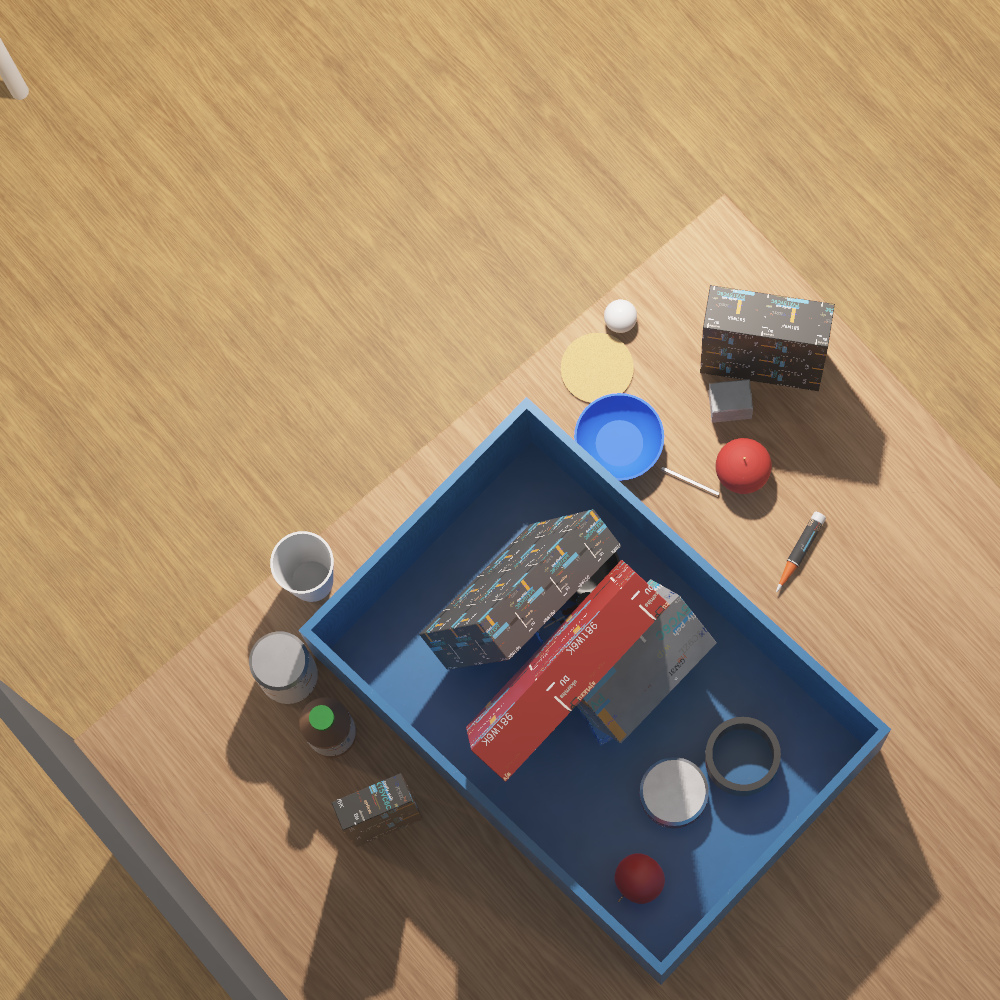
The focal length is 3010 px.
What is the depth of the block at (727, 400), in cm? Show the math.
Physical size ≈ 5.2 cm
Opposite edges: (710, 403), (751, 398)
Apparent size = √((751 - 710)² + (403 - 398)²) = 41 px
Distance from the camera = focal length · physical size / apparent size = 3010 · 5.2 / 41 = 381.8 cm
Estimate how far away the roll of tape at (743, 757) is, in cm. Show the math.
Physical size ≈ 9.6 cm
Opposite edges: (743, 717), (743, 795)
Apparent size = 795 - 717 = 78 px
Distance from the camera = focal length · physical size / apparent size = 3010 · 9.6 / 78 = 370.5 cm
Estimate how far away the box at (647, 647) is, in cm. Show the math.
Physical size ≈ 18.0 cm
Opposite edges: (585, 714), (687, 606)
Apparent size = √((687 - 585)² + (714 - 606)²) = 149 px
Distance from the camera = focal length · physical size / apparent size = 3010 · 18.0 / 149 = 363.6 cm
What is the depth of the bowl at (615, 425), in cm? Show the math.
Physical size ≈ 11.0 cm
Opposite edges: (591, 403), (654, 461)
Apparent size = √((654 - 591)² + (461 - 403)²) = 86 px
Distance from the camera = focal length · physical size / apparent size = 3010 · 11.0 / 86 = 385.0 cm
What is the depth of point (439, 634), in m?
3.648
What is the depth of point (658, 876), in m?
3.665
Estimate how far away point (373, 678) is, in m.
3.790
